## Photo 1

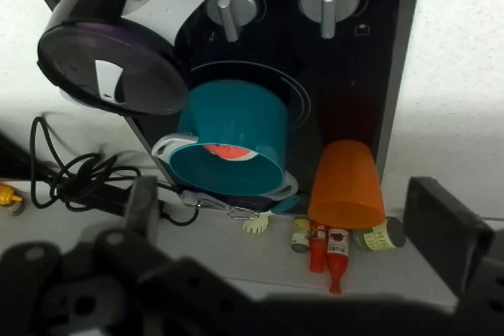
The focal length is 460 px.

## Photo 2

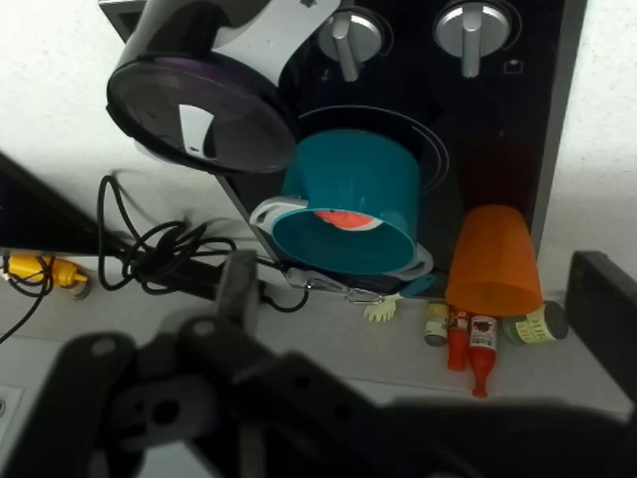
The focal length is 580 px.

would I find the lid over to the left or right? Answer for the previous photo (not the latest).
left

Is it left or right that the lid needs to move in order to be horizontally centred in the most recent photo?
right

